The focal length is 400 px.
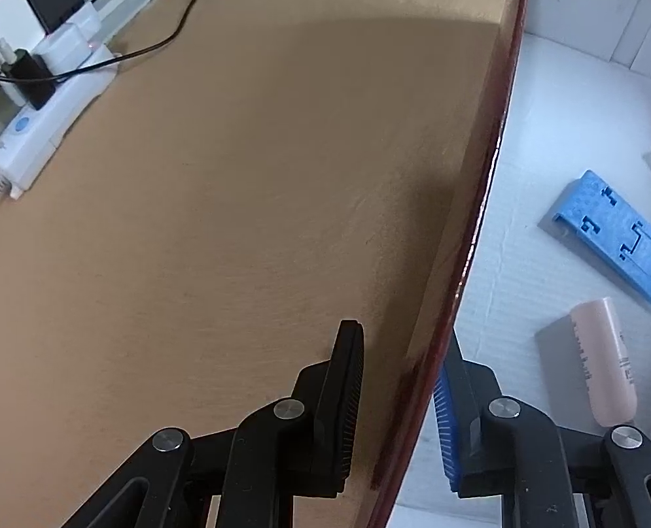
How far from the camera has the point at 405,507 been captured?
0.136 m

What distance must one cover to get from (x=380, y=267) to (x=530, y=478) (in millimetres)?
126

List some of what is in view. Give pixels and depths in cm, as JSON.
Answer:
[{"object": "brown bench", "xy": [208, 187], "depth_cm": 20.4}, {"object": "pink tube", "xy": [604, 360], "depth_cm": 12.9}, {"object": "blue stand", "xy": [617, 236], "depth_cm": 15.5}]

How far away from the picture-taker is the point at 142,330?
0.179 metres

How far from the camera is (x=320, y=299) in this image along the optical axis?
0.174 m

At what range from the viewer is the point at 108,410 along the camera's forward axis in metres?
0.167

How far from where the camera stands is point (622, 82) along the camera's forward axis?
19.8 cm

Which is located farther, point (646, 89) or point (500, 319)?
point (646, 89)

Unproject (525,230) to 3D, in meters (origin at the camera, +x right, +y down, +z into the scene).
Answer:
(0.093, -0.015, 0.170)

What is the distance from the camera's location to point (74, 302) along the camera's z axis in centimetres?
19.0

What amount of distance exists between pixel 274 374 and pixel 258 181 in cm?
9.6

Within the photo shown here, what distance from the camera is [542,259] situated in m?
0.164

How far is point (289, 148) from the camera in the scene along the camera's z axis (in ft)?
0.676

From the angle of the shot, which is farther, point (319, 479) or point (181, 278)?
point (181, 278)

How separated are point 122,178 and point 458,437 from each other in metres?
0.223

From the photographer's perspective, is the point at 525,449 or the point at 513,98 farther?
the point at 513,98

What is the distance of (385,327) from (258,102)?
0.149 m

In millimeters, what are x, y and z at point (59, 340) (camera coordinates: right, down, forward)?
(-148, 44, 183)
